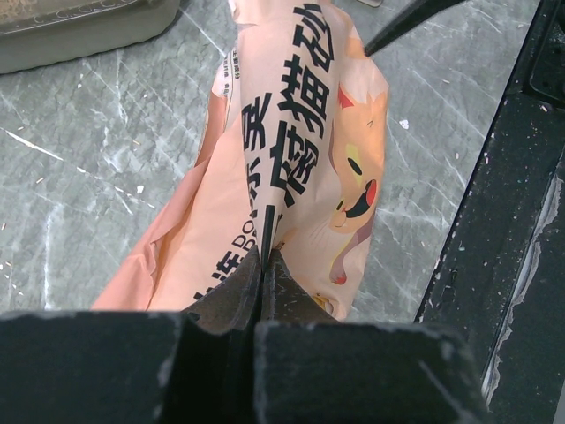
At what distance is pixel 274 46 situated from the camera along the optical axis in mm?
137

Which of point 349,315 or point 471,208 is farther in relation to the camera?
point 471,208

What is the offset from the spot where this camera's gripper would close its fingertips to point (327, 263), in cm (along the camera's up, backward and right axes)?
(-0.9, -3.7, 3.1)

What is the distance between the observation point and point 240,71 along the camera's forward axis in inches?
5.70

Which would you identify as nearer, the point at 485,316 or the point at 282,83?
the point at 282,83

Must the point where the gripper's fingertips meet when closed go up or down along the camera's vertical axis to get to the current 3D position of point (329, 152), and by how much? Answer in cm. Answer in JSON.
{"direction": "up", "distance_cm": 4.7}

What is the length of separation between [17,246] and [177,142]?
15.9cm

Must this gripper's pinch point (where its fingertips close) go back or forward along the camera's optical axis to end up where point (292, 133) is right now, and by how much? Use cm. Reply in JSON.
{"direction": "back", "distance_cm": 2.2}

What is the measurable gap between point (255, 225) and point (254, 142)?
3.2 centimetres

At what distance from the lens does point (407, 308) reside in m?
0.279

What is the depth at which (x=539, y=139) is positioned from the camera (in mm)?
312

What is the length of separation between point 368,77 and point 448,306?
0.631ft

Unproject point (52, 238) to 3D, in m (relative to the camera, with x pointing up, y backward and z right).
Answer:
(-0.020, -0.289, -0.193)

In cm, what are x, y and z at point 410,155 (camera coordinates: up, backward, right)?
(5.2, -31.0, 11.6)

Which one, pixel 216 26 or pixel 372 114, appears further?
pixel 216 26

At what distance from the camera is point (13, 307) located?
275 millimetres

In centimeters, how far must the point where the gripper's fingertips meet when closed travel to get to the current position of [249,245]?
1.6

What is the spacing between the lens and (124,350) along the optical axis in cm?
3.2

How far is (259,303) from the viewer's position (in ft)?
0.294

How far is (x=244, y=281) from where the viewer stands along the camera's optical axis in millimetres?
103

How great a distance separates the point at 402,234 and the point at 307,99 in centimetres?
19.2

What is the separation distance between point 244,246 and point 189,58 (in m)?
0.245

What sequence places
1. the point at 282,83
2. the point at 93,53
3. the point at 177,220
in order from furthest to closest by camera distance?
1. the point at 93,53
2. the point at 177,220
3. the point at 282,83

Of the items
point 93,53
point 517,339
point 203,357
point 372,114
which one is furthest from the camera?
point 93,53

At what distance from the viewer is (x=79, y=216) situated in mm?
293

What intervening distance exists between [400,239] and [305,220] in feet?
0.556

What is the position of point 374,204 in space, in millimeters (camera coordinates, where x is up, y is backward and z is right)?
(6, -214, 58)
